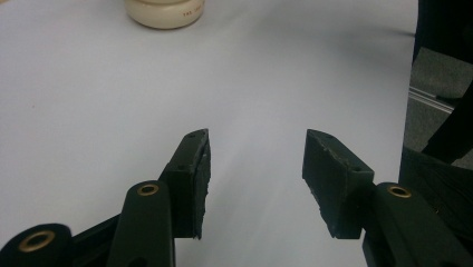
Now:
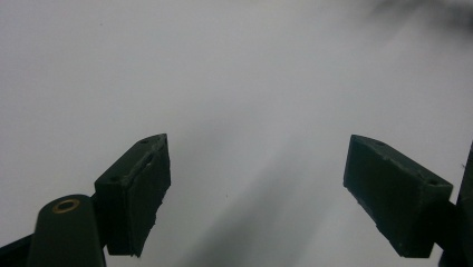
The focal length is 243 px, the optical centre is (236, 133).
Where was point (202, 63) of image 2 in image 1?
[147, 133]
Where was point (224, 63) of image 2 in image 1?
[169, 129]
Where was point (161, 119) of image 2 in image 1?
[112, 207]
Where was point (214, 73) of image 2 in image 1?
[160, 142]
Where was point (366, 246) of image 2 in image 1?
out of view
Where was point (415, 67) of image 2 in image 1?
[346, 96]
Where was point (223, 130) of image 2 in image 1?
hidden
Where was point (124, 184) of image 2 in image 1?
on the gripper
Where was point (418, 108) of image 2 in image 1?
[353, 139]
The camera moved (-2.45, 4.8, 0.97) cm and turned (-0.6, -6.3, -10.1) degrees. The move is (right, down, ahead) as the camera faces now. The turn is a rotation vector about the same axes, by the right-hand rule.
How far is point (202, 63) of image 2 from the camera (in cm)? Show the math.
In image 1: (147, 133)
Lens distortion: small
With the camera's turn undone = (147, 133) rotated by (0.6, 6.3, 10.1) degrees = (178, 118)
Parallax in y = 118 - 63 = 55 px
Pixels from centre = 118 - 133 = -15 px
Depth = (focal length · move down - pixels from centre · move ahead) / parallax = (243 · 4.8 - (-15) · 0.97) / 55 = (1166.4 - (-14.55)) / 55 = 1180.95 / 55 = 21.5 cm
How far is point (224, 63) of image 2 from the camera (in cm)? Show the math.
In image 1: (169, 129)
Lens distortion: small
With the camera's turn undone = (169, 129) rotated by (0.6, 6.3, 10.1) degrees = (199, 117)
Parallax in y = 117 - 63 = 54 px
Pixels from centre = 117 - 133 = -16 px
Depth = (focal length · move down - pixels from centre · move ahead) / parallax = (243 · 4.8 - (-16) · 0.97) / 54 = (1166.4 - (-15.52)) / 54 = 1181.92 / 54 = 21.9 cm
